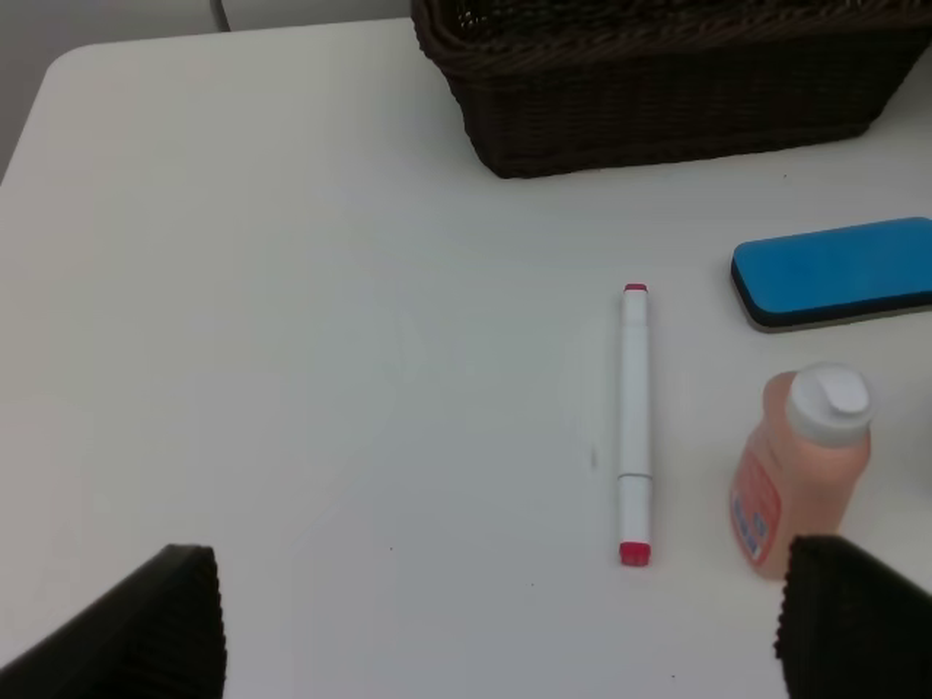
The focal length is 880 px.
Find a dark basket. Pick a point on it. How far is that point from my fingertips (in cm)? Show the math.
Where the fingertips would meet: at (497, 569), depth ~ 12.4 cm
Dark basket: at (670, 73), depth ~ 46.2 cm
Ahead = object depth - fingertip depth = 46.2 - 12.4 = 33.8 cm
Right of the fingertips ~ 9.9 cm
Down from the fingertips ~ -17.6 cm
Total distance = sqrt(ahead**2 + right**2 + down**2) = sqrt(33.8**2 + 9.9**2 + (-17.6)**2) = 39.4 cm
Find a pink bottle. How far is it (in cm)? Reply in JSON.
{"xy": [798, 474], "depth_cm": 30.8}
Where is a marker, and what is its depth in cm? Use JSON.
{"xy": [634, 423], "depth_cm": 40.8}
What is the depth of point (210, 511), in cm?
40.4
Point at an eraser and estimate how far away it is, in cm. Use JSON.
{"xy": [838, 271], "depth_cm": 45.6}
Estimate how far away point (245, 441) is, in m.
0.426
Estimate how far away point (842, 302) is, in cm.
44.3
